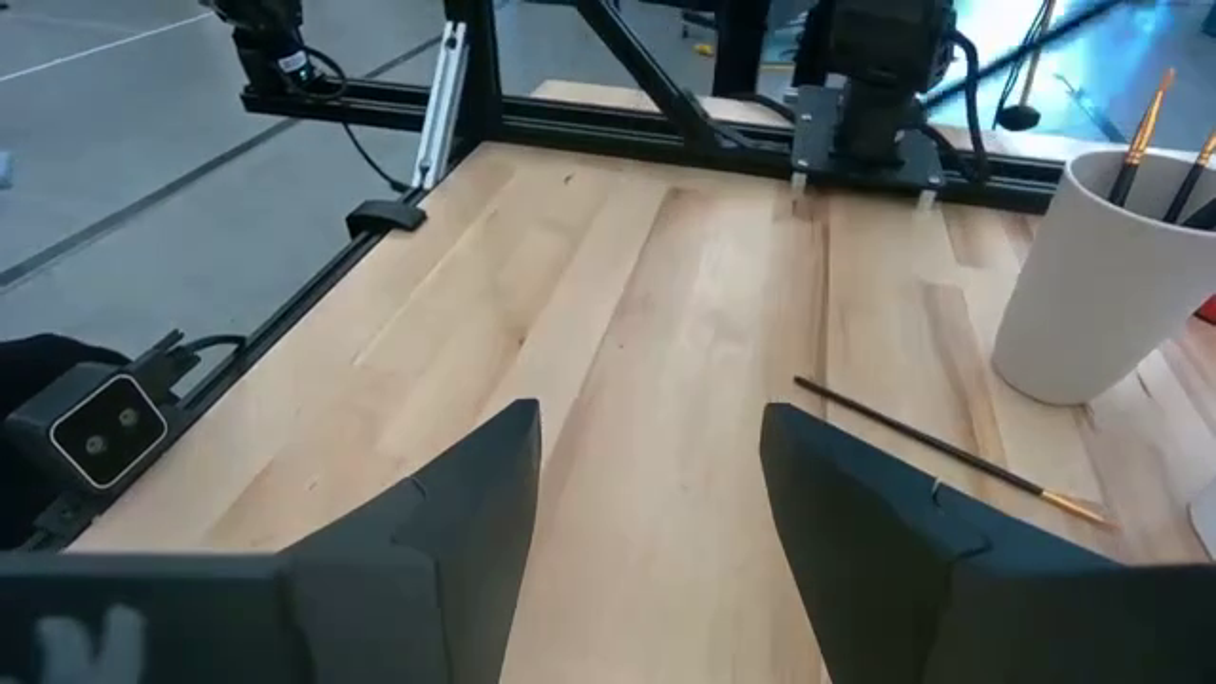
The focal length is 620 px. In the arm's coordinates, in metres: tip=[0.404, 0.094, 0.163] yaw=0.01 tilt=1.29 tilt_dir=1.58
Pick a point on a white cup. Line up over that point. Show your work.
White cup: pixel (1116, 278)
Where the gripper would land: below the image
Error right in the image ≈ 0.235 m
Error up in the image ≈ 0.176 m
Image right, in the arm's axes = (cos(yaw), sin(yaw)) = (cos(0.01), sin(0.01)) = (1.000, 0.010)
Image up, in the arm's axes = (-sin(yaw), cos(yaw)) = (-0.010, 1.000)
Move = error right * image right + error up * image up = 0.235 * (1.000, 0.010) + 0.176 * (-0.010, 1.000) = (0.233, 0.178) m
New position = tip + move = (0.404, 0.094) + (0.233, 0.178) = (0.637, 0.272) m
Distance to move = sqrt(0.233^2 + 0.178^2) = 0.293 m
Lined up before the move (within 0.02 m)? 0.293 >= 0.02, so no
